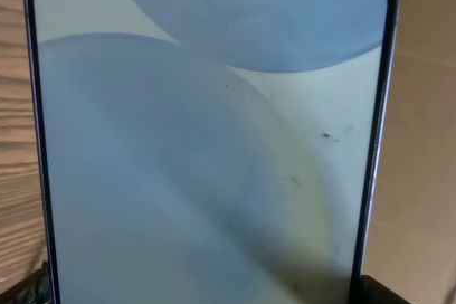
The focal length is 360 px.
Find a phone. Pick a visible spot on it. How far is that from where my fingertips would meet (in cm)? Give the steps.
Where the fingertips would meet: at (205, 290), depth ≈ 9.5 cm
Phone: at (211, 62), depth ≈ 7.7 cm
Ahead = object depth - fingertip depth = 7.7 - 9.5 = -1.8 cm
Right of the fingertips ≈ 0.2 cm
Down from the fingertips ≈ -5.5 cm
Distance = √(ahead² + right² + down²) = √((-1.8)² + 0.2² + (-5.5)²) = 5.8 cm
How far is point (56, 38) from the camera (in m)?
0.08
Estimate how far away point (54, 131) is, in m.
0.08
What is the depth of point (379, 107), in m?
0.08
